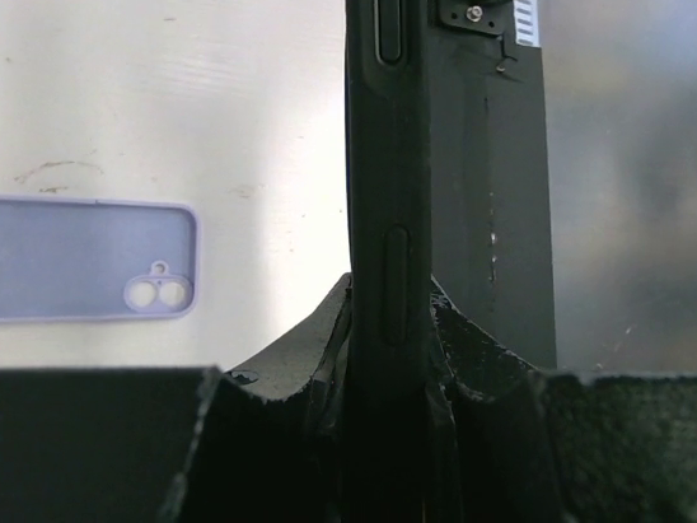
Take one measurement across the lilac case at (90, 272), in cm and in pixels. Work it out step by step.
Real size ≈ 7.5 cm
Endpoints: (90, 200), (90, 320)
Apparent size = 320 - 200 = 120 px
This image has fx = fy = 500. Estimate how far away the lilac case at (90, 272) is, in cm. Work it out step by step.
Distance = focal length * real size / apparent size = 500 * 7.5 / 120 = 31.2 cm
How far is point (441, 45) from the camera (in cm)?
43.9
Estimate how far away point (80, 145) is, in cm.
31.9
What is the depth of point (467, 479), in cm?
6.2
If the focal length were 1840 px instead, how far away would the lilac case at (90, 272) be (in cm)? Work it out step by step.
Distance = focal length * real size / apparent size = 1840 * 7.5 / 120 = 115.0 cm
